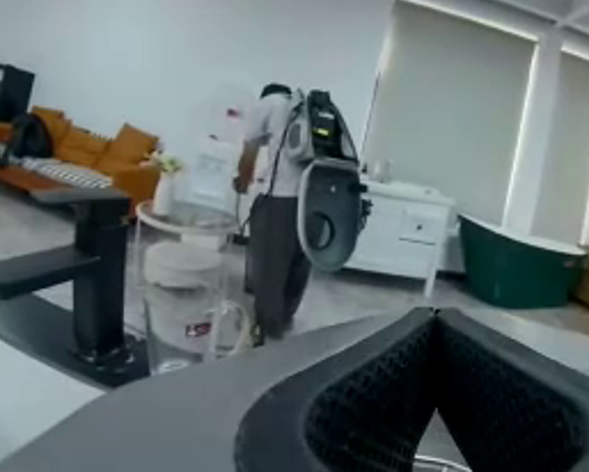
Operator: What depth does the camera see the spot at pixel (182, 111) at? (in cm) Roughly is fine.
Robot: 305
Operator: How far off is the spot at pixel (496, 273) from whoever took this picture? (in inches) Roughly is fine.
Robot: 94
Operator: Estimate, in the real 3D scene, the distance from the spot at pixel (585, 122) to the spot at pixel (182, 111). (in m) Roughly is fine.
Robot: 3.94
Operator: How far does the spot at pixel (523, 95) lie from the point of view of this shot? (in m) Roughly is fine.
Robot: 2.62
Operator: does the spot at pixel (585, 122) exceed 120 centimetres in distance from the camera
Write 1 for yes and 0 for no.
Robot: 1
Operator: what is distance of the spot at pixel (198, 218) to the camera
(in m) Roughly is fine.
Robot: 2.11
